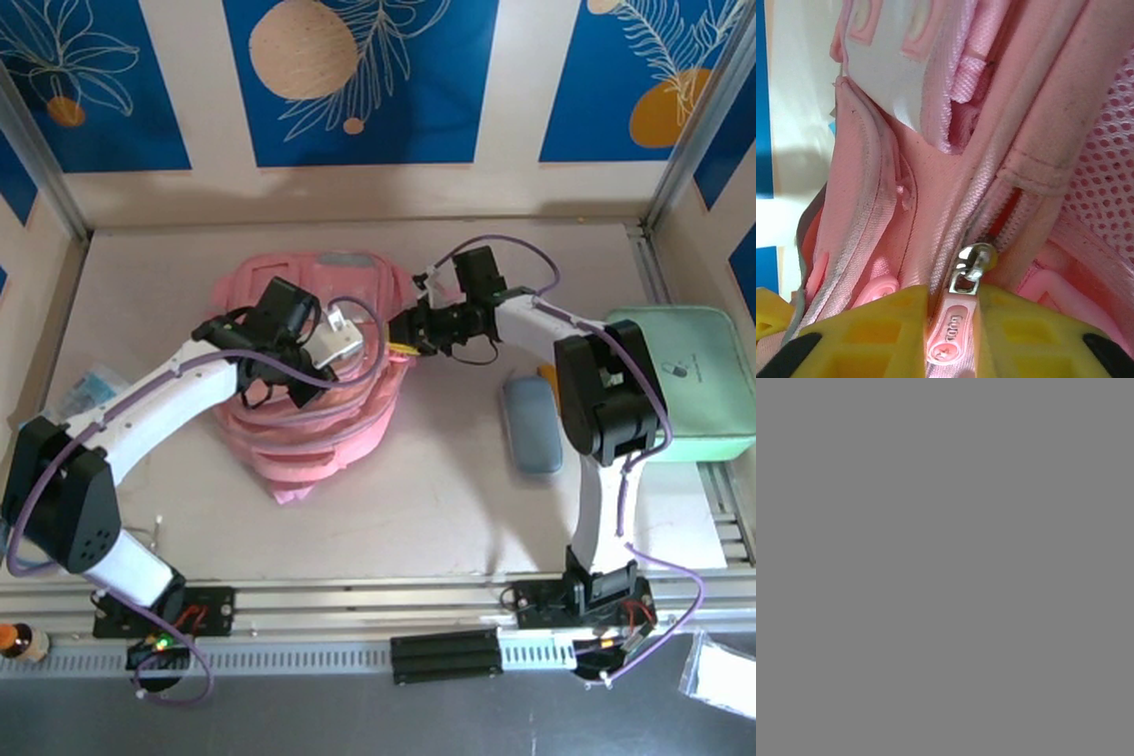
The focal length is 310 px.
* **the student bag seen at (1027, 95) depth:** 8 centimeters
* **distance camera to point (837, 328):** 7 centimeters
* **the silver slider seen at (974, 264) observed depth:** 8 centimeters
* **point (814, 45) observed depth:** 60 centimeters
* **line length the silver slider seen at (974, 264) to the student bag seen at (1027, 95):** 5 centimeters
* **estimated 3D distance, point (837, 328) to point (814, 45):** 66 centimeters
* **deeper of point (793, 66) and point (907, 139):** point (793, 66)
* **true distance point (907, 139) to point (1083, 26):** 7 centimeters
